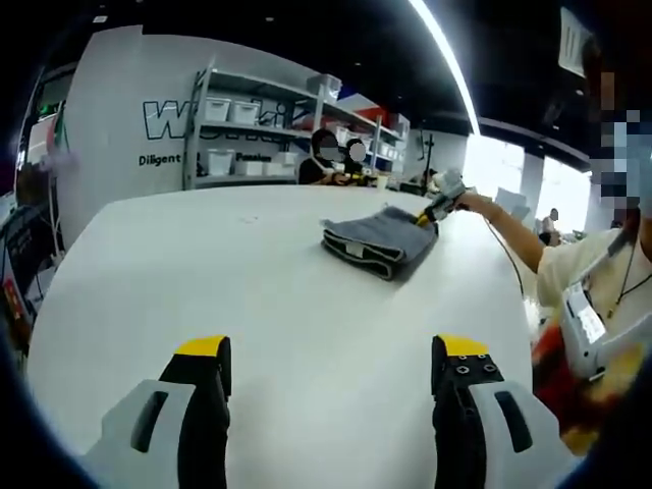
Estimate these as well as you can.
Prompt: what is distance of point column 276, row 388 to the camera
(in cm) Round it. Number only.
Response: 12

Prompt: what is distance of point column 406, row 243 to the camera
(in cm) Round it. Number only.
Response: 38

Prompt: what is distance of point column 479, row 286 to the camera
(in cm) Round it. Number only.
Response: 30

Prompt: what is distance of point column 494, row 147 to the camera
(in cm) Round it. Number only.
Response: 402

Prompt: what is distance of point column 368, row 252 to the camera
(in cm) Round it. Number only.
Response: 30

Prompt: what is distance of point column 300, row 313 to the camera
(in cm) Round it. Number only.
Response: 21

